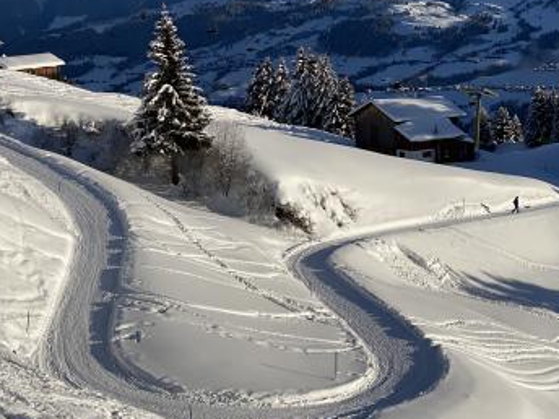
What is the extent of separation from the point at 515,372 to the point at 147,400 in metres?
12.5

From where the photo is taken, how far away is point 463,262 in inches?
1614

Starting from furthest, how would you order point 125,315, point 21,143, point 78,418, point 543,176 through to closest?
point 543,176 > point 21,143 > point 125,315 > point 78,418

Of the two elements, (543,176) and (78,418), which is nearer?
(78,418)

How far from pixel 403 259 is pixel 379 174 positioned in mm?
11038

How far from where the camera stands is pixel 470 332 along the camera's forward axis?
2875 cm

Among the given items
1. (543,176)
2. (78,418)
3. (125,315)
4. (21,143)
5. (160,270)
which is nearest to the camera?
(78,418)

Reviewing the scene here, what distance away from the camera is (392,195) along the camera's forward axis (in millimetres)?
47915

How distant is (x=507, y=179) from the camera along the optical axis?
57307 millimetres

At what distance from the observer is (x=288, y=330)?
24.4 meters

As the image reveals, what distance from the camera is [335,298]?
99.1ft

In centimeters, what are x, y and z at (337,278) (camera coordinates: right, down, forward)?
(223, 268, 3324)

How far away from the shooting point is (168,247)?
98.2ft

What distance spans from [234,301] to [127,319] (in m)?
4.39

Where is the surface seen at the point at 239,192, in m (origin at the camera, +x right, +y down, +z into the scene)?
(-2.00, -0.85, 42.98)

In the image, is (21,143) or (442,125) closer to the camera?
(21,143)

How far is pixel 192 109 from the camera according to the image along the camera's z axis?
4473cm

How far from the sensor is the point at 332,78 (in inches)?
3105

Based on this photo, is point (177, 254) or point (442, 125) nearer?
point (177, 254)

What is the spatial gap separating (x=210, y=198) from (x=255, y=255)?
10.6 metres

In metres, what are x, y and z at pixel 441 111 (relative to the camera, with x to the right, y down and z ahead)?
(13.44, -8.15, 72.25)

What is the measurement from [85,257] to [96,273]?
1705 millimetres

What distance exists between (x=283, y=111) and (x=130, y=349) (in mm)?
57080
